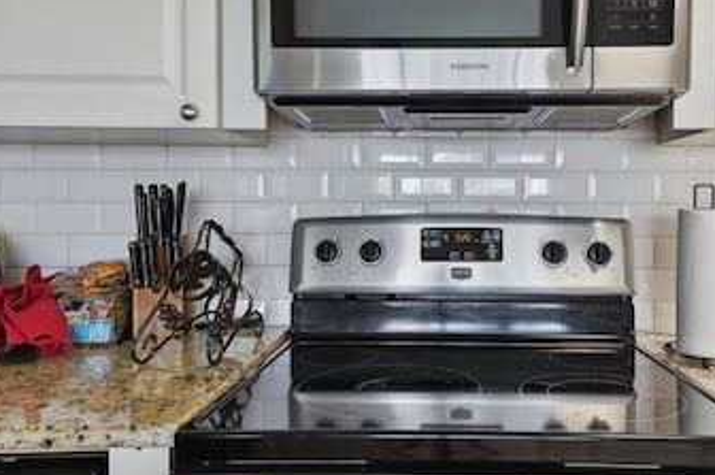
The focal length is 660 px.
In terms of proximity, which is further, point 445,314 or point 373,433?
point 445,314

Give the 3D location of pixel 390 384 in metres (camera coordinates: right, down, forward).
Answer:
(0.06, 0.25, 1.14)

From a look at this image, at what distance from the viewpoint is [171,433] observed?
917 millimetres

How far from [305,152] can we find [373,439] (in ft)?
2.76

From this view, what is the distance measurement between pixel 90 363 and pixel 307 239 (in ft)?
1.54

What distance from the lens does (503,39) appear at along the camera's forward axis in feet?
3.62

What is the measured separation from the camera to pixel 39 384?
1.15m

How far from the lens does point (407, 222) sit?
4.61ft

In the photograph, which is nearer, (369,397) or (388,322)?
(369,397)

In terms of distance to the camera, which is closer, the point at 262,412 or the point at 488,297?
the point at 262,412

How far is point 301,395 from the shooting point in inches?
42.9

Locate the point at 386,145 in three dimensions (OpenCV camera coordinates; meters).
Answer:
(0.07, -0.22, 1.53)

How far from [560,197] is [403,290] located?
437 millimetres

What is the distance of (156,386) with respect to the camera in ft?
3.68

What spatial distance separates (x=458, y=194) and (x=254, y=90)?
1.76 feet

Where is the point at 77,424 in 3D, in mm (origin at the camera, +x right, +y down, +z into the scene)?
(-366, 247, 936)

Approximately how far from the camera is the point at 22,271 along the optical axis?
166 centimetres

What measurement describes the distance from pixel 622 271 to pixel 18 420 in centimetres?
109

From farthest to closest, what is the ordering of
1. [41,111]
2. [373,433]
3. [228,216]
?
[228,216] → [41,111] → [373,433]

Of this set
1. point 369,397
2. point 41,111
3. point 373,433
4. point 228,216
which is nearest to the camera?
point 373,433

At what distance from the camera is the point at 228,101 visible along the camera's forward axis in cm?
127

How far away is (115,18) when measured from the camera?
1257 millimetres

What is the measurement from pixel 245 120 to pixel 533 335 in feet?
2.36
